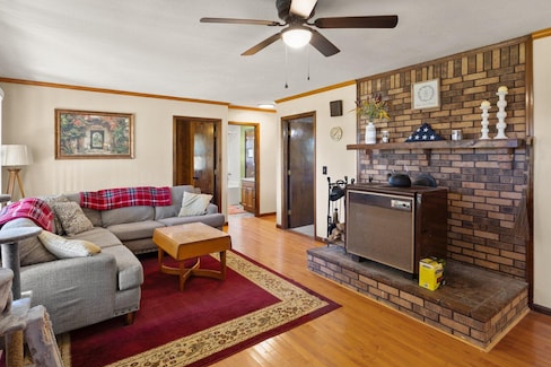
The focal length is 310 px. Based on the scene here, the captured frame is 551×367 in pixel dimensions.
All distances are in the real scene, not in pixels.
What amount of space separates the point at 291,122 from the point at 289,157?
0.65 m

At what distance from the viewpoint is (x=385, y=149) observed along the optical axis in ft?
12.8

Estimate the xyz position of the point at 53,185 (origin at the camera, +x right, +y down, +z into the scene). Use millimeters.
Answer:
(-3252, 29, 4508)

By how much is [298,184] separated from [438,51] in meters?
3.27

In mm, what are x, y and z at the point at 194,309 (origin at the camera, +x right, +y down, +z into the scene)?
(-713, 1112, 2745)

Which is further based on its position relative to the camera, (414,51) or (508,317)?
(414,51)

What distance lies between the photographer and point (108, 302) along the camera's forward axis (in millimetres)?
2375

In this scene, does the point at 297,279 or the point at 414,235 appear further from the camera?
the point at 297,279

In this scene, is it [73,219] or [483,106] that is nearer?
[483,106]

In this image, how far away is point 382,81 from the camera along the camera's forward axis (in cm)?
397

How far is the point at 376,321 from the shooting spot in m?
2.59

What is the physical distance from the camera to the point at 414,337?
2379 mm

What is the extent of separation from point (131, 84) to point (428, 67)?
3963 millimetres

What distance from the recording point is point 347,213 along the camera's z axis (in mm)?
3381

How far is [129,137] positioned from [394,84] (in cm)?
410

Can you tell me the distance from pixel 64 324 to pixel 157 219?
8.22 feet

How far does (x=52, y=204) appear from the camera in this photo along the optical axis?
147 inches

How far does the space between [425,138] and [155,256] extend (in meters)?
3.71

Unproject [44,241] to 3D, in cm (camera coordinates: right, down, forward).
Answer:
(-180, 45, 241)

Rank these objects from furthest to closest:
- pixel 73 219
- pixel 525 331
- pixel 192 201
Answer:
pixel 192 201, pixel 73 219, pixel 525 331

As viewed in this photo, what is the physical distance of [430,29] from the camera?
2.62 m

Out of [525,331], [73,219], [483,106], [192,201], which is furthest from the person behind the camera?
[192,201]

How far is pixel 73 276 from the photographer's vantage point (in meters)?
2.24
